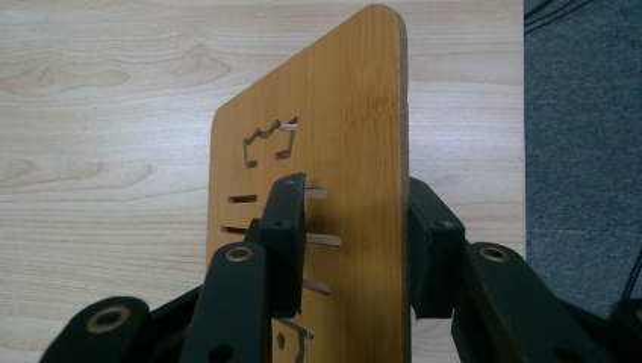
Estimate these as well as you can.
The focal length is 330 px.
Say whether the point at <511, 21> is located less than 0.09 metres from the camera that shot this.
no
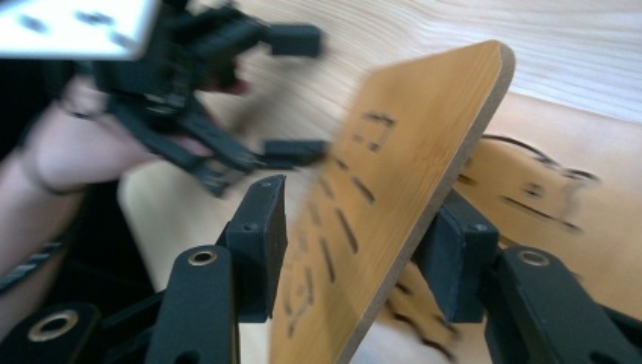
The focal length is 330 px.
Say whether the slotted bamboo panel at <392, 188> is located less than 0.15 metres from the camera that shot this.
yes
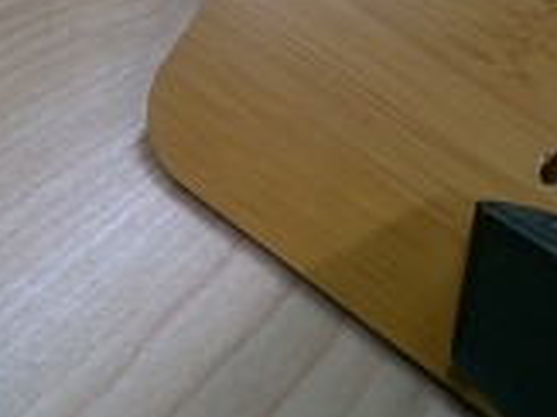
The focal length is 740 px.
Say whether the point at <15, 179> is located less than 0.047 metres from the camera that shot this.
no
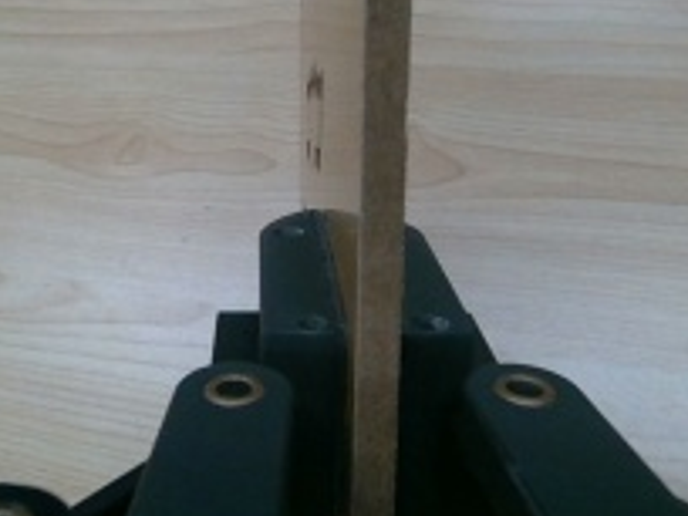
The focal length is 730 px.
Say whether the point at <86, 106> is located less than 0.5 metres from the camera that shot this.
yes
